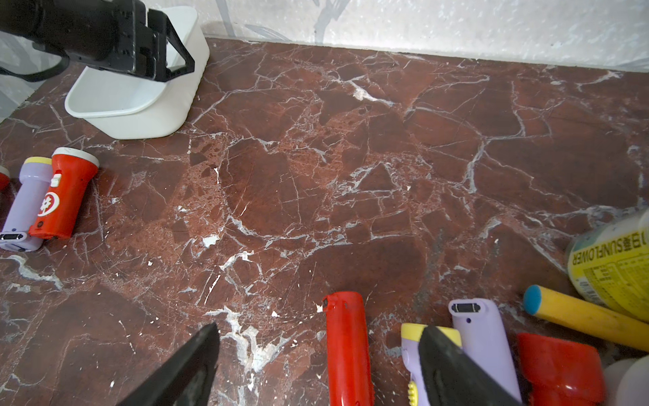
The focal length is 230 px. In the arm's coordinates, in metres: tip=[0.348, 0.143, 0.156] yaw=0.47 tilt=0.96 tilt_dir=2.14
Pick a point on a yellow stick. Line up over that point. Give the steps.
Yellow stick: at (579, 316)
Going straight down, the gripper lands at: (336, 335)
Offset right in the picture ≈ 0.199 m
Offset up in the picture ≈ 0.014 m
Picture right, in the arm's axes = (cos(yaw), sin(yaw)) = (cos(0.47), sin(0.47)) = (0.892, 0.453)
Picture up, in the arm's axes = (-sin(yaw), cos(yaw)) = (-0.453, 0.892)
Move = offset right × picture right + offset up × picture up = 0.199 × (0.892, 0.453) + 0.014 × (-0.453, 0.892) = (0.171, 0.103) m
Target = tip + move = (0.348, 0.143) + (0.171, 0.103) = (0.519, 0.246) m
Distance to move = √(0.171² + 0.103²) = 0.200 m
Lined up before the move (within 0.02 m)? 0.200 ≥ 0.02, so no
